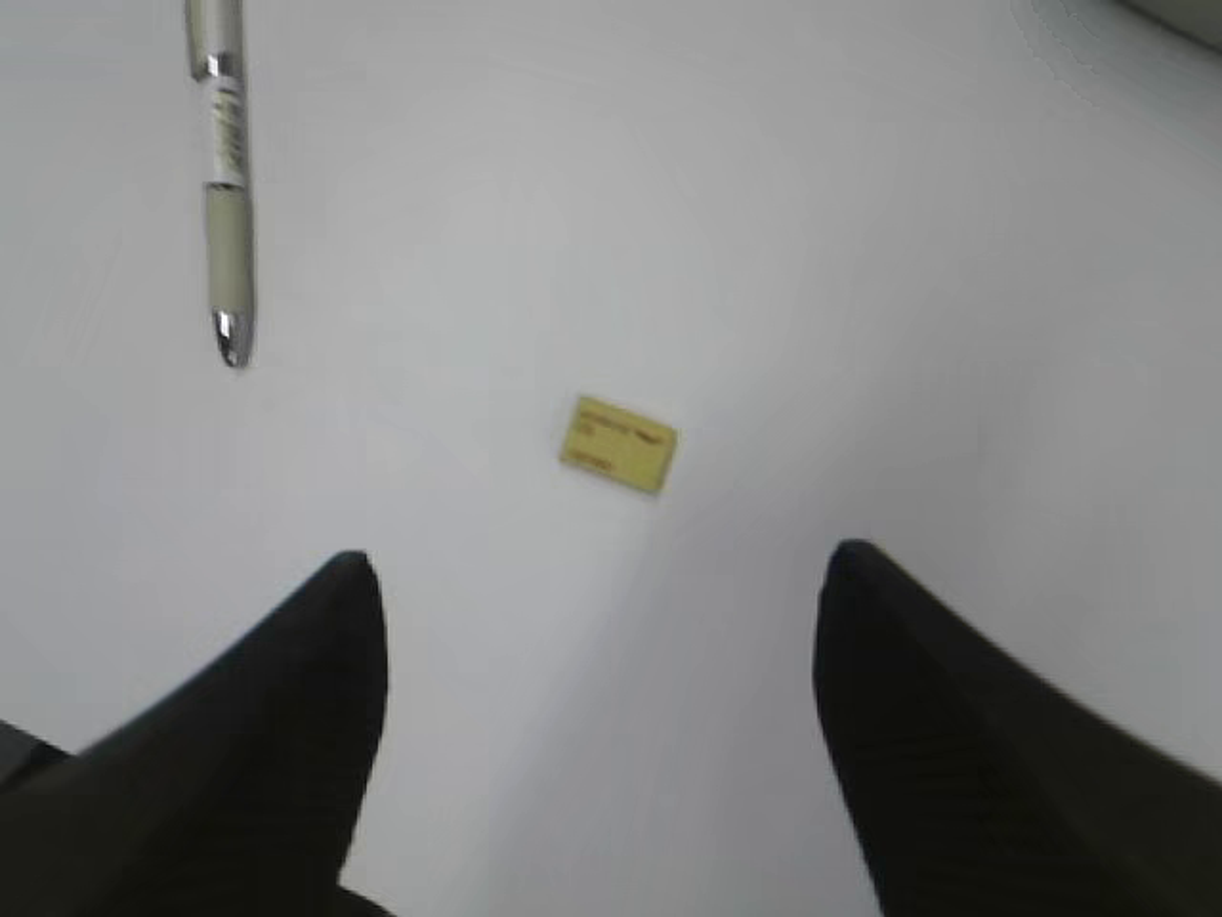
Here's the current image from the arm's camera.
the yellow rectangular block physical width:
2.0 cm.
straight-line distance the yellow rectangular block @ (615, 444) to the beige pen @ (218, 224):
13.5 cm.
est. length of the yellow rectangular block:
3.1 cm.
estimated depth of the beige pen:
28.1 cm.
